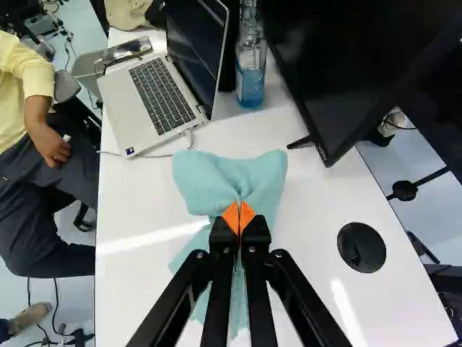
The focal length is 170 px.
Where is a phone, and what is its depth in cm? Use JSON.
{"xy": [133, 48], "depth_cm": 55.4}
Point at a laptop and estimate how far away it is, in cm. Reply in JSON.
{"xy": [157, 97], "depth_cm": 46.7}
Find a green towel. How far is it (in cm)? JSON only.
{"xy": [258, 187], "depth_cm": 19.9}
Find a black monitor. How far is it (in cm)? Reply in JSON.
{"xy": [349, 57], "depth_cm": 22.6}
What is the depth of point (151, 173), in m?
0.393
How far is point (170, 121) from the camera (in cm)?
43.5
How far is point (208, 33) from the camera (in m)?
0.324
